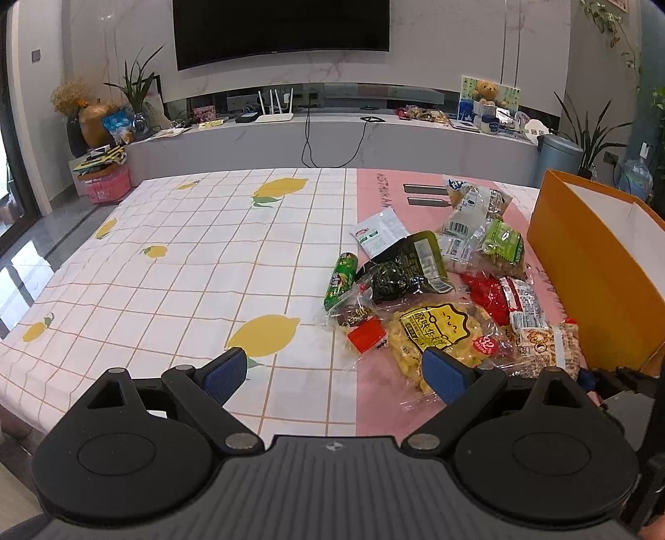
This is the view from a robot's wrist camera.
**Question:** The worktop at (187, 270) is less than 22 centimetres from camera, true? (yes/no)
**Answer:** no

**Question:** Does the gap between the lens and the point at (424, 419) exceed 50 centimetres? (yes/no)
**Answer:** no

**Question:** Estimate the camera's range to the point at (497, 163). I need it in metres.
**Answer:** 1.383

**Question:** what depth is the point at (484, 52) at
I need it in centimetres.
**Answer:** 120.3

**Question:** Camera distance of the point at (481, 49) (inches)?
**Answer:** 47.1

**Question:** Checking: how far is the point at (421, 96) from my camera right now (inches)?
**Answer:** 57.2

